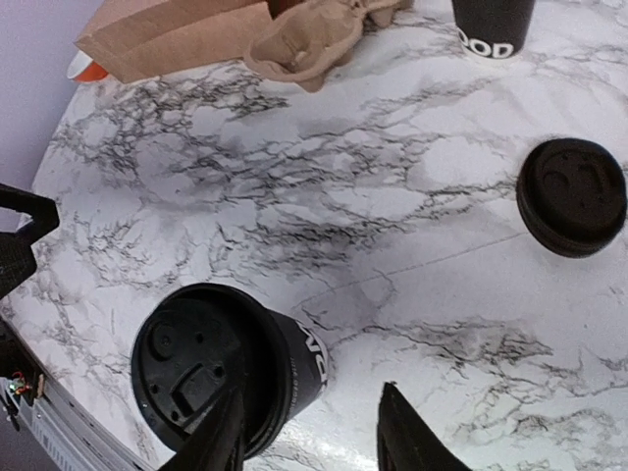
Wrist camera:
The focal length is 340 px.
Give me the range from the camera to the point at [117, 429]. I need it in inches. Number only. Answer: 11.0
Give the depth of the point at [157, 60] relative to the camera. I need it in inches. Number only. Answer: 15.6
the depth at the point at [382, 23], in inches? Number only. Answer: 11.6
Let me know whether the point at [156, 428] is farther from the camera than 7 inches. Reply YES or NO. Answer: NO
